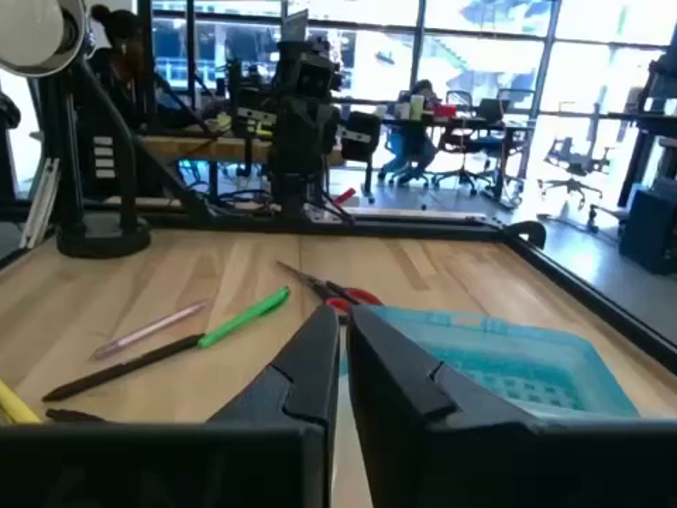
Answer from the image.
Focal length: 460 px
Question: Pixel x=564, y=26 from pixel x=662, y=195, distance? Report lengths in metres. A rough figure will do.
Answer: ~1.8 m

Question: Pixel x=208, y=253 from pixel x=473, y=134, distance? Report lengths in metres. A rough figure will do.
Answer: ~4.0 m

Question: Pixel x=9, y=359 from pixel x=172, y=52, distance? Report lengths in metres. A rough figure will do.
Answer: ~3.4 m

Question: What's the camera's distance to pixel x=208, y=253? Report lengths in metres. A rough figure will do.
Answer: ~0.6 m

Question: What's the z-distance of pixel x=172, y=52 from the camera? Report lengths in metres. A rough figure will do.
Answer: ~3.2 m

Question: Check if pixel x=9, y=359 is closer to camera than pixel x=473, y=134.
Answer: yes

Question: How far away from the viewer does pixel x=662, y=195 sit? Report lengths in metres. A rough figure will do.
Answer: ~3.0 m

